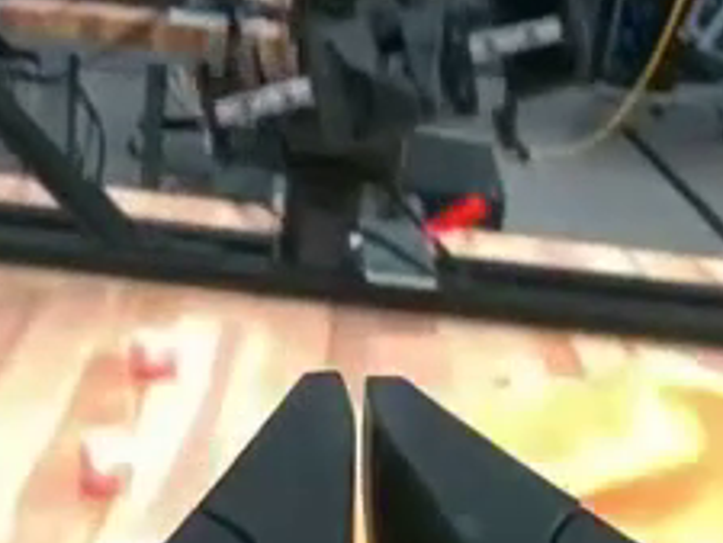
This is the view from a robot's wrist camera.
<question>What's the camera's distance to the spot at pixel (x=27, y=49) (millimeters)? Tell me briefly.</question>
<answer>Looks like 1712 millimetres.</answer>
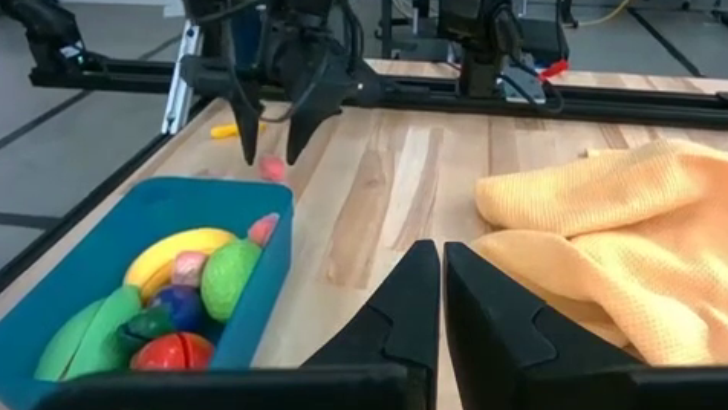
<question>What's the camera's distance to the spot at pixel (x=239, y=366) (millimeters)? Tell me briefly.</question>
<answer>Looks like 311 millimetres.</answer>
